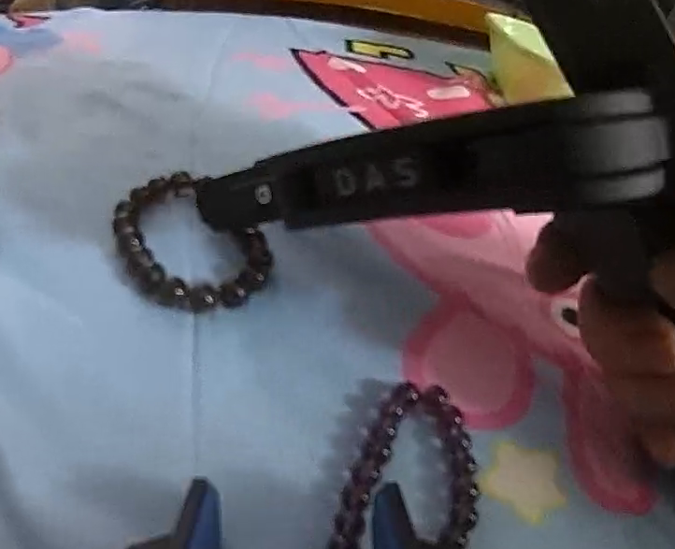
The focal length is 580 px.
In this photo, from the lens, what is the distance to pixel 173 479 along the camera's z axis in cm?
12.5

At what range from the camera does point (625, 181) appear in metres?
0.093

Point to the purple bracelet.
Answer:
(464,462)

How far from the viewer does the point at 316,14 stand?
0.511 metres

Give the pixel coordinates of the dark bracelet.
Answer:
(192, 244)

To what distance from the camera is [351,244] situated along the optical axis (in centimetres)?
21.1

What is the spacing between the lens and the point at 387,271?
0.669ft

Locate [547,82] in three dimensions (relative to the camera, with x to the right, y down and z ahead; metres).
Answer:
(0.133, -0.125, 0.337)

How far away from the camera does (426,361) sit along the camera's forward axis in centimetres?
17.4

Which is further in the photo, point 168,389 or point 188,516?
point 168,389

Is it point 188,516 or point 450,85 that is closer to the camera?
point 188,516

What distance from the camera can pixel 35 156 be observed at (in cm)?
21.6

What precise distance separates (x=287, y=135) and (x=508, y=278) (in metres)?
0.123

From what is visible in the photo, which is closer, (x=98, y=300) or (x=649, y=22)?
(x=649, y=22)

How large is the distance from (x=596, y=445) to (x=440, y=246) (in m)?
0.097

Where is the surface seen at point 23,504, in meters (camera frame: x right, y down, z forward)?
(-0.072, 0.050, 0.109)

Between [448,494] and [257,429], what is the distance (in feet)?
0.171

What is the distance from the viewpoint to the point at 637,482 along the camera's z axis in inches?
6.13

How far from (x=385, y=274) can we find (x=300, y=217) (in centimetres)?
8.2

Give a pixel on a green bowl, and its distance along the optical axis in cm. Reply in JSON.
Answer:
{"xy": [519, 52], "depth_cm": 34.7}
